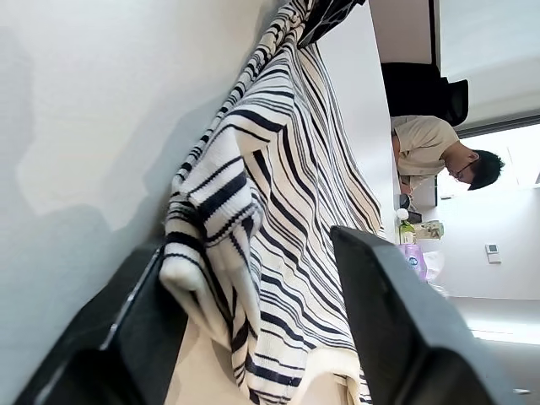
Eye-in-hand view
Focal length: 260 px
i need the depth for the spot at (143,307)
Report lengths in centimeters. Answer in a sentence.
Seen from the camera, the spot at (143,307) lies at a depth of 6 cm.
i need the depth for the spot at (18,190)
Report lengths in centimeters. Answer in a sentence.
Seen from the camera, the spot at (18,190) lies at a depth of 6 cm.
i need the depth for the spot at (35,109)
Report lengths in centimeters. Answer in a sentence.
Seen from the camera, the spot at (35,109) lies at a depth of 7 cm.
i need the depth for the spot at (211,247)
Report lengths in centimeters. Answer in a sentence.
Seen from the camera, the spot at (211,247) lies at a depth of 7 cm.
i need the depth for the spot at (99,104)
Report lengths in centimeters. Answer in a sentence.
Seen from the camera, the spot at (99,104) lies at a depth of 8 cm.
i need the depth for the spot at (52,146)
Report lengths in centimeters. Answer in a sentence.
Seen from the camera, the spot at (52,146) lies at a depth of 7 cm.
